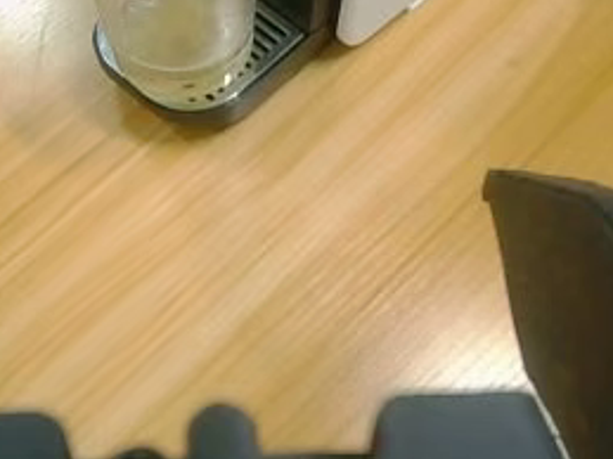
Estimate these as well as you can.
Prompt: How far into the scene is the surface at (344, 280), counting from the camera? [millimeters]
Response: Estimated at 310 mm.

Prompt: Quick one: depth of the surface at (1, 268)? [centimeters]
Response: Around 29.7 cm.

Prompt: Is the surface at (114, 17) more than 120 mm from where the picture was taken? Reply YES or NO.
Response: YES

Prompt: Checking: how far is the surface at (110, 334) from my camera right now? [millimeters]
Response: Around 289 mm.

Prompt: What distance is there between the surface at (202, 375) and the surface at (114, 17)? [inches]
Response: It's about 5.8 in.

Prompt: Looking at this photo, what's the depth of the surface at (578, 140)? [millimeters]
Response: Its depth is about 350 mm.

